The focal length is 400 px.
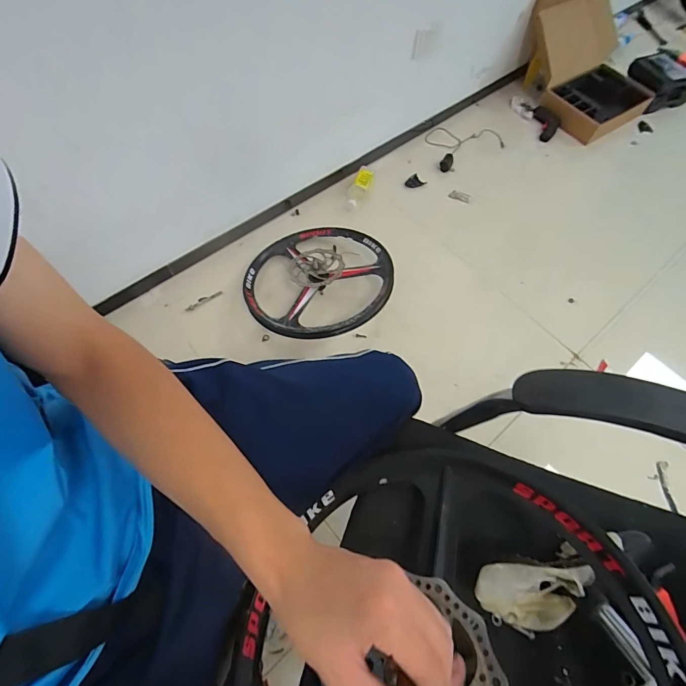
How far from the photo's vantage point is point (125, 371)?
1.014 ft

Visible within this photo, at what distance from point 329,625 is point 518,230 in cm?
133.5

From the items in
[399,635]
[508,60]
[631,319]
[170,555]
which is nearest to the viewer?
[399,635]

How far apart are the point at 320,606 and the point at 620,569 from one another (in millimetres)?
268

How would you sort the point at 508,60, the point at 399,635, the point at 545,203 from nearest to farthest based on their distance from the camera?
the point at 399,635, the point at 545,203, the point at 508,60

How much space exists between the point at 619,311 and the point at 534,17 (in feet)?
4.094

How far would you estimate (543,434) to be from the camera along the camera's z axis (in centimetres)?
108.9

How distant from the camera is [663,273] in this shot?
1.262 m

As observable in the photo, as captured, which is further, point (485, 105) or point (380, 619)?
point (485, 105)

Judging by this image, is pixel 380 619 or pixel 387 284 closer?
pixel 380 619

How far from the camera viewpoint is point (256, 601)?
0.456 metres

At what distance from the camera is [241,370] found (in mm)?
487

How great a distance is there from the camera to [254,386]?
482 millimetres

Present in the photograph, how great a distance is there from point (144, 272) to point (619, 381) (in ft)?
3.395

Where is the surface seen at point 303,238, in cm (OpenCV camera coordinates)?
(-12.1, -32.4, 122.1)

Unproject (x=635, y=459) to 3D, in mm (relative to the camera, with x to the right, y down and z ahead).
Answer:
(735, 293, 995)

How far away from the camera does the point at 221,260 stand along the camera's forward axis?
3.940ft

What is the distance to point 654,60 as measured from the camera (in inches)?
62.40

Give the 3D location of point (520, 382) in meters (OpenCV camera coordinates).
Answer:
(0.178, 0.040, 0.396)

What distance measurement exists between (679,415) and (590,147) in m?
1.593

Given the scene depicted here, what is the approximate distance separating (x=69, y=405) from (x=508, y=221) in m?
1.366

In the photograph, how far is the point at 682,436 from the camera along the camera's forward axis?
33.1cm
